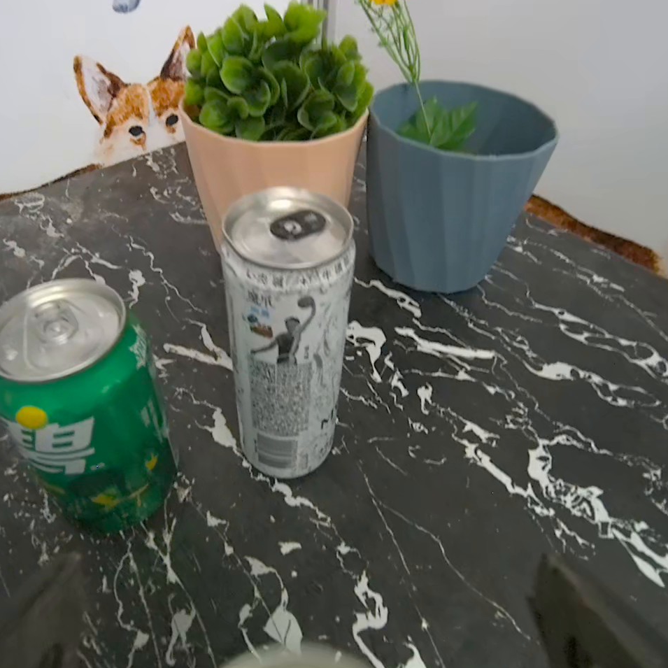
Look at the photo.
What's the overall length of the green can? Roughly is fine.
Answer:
5 in
